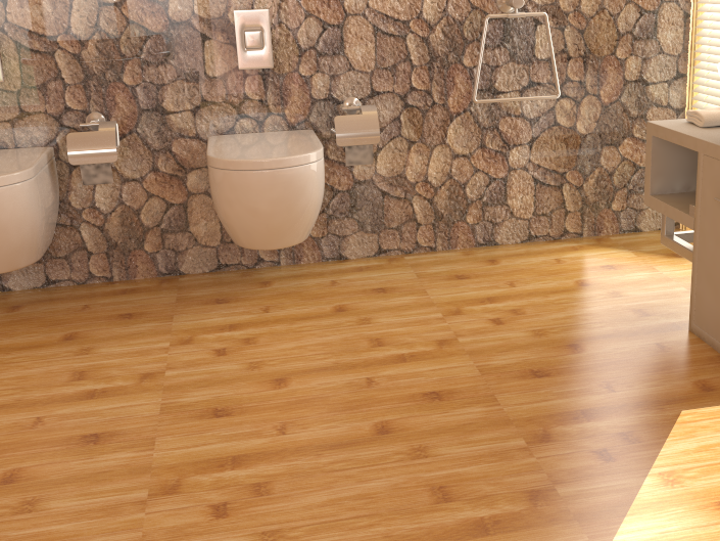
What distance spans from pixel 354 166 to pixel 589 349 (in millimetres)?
1194

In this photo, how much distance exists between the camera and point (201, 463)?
2070 mm

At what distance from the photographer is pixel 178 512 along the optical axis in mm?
1888

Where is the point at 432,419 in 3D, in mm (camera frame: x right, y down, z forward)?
(176, 360, 2194)

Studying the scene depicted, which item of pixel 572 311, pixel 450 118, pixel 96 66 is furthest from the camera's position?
pixel 450 118

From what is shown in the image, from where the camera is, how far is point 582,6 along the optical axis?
326 cm

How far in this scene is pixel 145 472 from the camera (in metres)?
2.05

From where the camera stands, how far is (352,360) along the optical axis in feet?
8.39

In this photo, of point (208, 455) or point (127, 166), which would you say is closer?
point (208, 455)

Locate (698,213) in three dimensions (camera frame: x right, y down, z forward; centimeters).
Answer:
(95, -16, 249)

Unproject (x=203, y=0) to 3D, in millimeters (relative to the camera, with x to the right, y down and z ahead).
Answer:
(-526, -910, 3071)

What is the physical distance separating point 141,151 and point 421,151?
3.26 feet

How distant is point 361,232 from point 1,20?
1.40 m

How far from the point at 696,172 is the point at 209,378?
161 cm

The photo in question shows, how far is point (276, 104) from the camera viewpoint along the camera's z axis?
3209mm

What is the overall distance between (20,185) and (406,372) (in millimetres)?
1281

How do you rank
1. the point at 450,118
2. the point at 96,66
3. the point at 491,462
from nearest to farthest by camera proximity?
1. the point at 491,462
2. the point at 96,66
3. the point at 450,118

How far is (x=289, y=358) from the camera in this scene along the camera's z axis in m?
2.60

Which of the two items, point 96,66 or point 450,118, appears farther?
point 450,118

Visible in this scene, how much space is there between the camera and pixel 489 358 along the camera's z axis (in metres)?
2.52

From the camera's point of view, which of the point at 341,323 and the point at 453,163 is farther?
the point at 453,163

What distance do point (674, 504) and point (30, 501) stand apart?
4.36 feet

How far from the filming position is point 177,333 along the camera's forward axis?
283cm
